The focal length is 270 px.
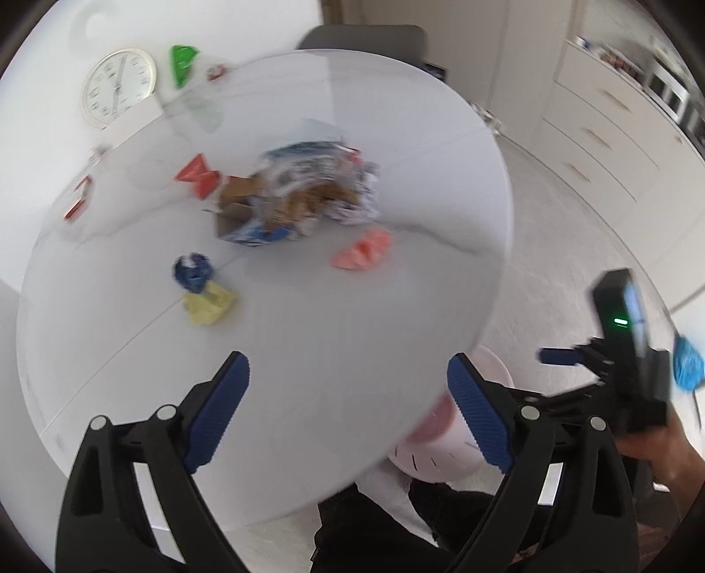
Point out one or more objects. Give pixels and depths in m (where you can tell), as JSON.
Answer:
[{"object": "dark blue wad", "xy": [194, 271], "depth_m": 0.240}, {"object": "red scrap", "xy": [198, 174], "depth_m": 0.323}, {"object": "round white desk", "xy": [309, 318], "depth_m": 0.244}, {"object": "crumpled yellow paper", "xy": [209, 306], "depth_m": 0.236}, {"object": "white clock", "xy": [119, 86]}, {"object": "pink wad", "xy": [364, 254], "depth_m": 0.249}]

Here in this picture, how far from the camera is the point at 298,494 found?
0.575ft

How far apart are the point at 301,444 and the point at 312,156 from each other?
247 mm

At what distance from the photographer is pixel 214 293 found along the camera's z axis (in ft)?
0.800

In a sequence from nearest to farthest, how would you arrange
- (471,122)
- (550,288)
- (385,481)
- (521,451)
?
(521,451) → (471,122) → (385,481) → (550,288)

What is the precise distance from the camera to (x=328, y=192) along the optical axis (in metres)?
0.238

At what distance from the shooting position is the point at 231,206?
0.801ft

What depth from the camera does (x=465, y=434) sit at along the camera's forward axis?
48.6 centimetres

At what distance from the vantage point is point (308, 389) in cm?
21.6

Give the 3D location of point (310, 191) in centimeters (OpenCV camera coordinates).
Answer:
(-3.4, -8.8, 23.5)

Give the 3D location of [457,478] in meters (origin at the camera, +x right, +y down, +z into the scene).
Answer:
(0.177, 0.308, 0.332)

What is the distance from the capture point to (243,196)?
252 mm

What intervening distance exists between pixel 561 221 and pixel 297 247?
161.8cm

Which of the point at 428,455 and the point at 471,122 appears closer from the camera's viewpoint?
the point at 471,122

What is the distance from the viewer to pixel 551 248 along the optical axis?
1.116 meters

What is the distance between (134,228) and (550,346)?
4.562 feet

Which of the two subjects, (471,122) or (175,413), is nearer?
(175,413)

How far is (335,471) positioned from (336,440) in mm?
29
